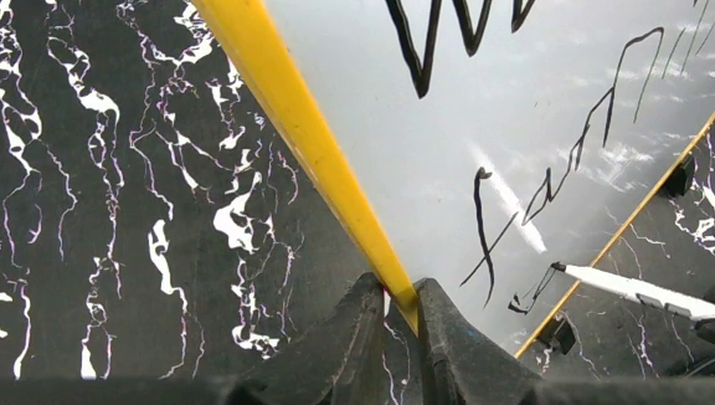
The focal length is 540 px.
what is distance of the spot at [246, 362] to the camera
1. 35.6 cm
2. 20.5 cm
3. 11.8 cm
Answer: 1
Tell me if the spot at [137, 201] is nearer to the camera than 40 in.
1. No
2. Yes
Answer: 2
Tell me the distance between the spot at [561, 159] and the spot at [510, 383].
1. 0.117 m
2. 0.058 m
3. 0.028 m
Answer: 1
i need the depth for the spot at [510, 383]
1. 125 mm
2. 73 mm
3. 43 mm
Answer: 2
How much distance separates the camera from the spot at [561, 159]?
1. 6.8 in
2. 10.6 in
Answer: 1
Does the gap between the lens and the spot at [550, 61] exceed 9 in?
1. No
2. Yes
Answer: 1
